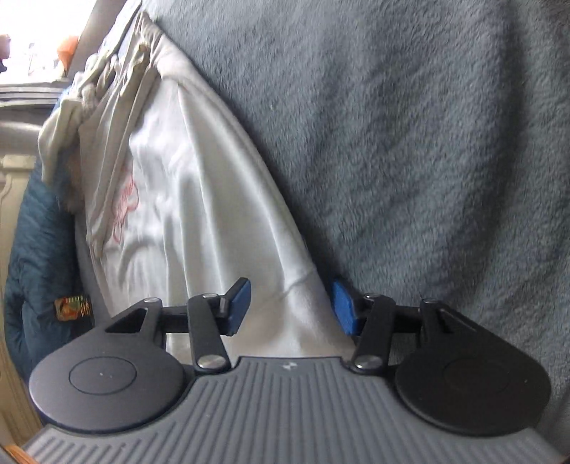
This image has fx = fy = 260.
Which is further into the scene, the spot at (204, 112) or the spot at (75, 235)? The spot at (75, 235).
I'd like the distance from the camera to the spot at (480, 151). About 97 millimetres.
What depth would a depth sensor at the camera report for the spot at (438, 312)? About 78 millimetres.
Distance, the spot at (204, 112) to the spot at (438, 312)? About 215 millimetres.
